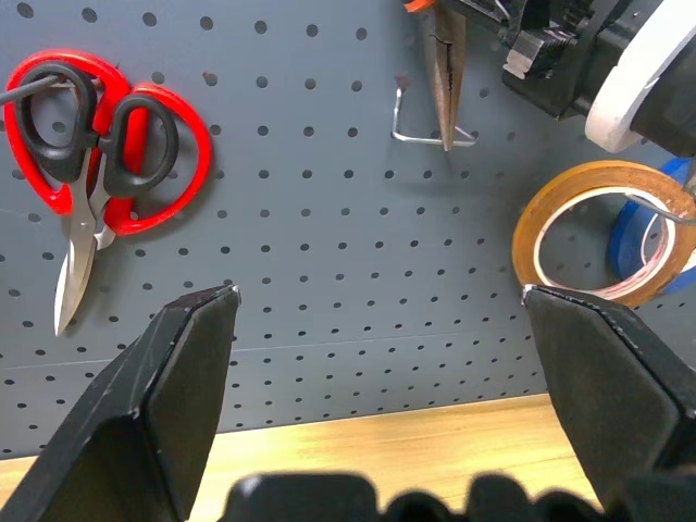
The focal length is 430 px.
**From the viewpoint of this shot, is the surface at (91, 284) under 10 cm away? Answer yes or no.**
no

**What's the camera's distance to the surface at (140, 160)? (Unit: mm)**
It's about 210 mm away.

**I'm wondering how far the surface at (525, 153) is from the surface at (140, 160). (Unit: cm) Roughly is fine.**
Estimated: 22 cm.

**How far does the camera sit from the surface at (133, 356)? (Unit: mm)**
I'd say 70 mm.

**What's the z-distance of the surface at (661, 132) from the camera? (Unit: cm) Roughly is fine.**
That's 13 cm.

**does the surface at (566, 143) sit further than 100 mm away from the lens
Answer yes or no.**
yes

